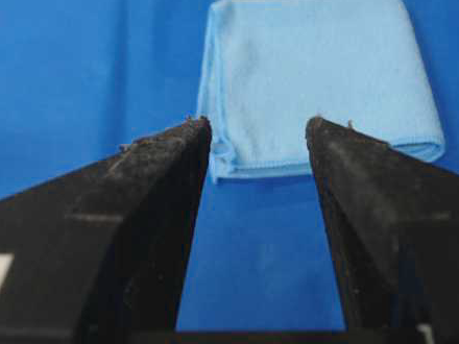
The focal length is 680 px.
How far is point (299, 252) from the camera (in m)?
0.381
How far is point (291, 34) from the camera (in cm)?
47.4
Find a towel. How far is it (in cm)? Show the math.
Position in the image: (320, 79)
Edges: (199, 91), (427, 75)
Size in pixels = √((427 − 199)² + (91 − 75)²) = 229 px
Physical size ≈ 15.1 cm
Depth = focal length × physical size / size in pixels = 680 × 15.1 / 229 = 44.8 cm
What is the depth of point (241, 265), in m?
0.378
